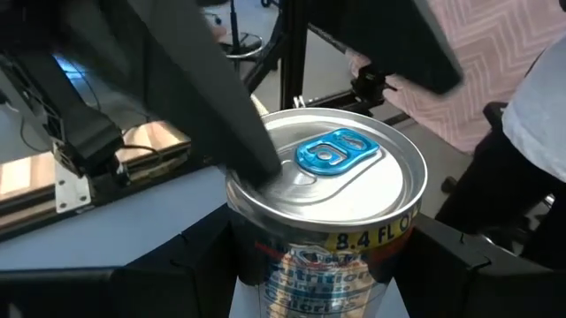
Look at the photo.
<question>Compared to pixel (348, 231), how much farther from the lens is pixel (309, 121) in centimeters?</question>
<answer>roughly 3 cm</answer>
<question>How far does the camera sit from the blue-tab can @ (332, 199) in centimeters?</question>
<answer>roughly 8 cm</answer>
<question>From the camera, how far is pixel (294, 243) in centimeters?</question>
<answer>roughly 8 cm</answer>
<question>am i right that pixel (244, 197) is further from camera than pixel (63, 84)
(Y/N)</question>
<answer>N</answer>
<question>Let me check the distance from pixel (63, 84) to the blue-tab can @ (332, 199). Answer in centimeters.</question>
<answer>roughly 46 cm</answer>
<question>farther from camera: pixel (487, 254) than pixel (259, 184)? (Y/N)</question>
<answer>N</answer>
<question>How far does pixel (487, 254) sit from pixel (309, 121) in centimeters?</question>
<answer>roughly 7 cm</answer>
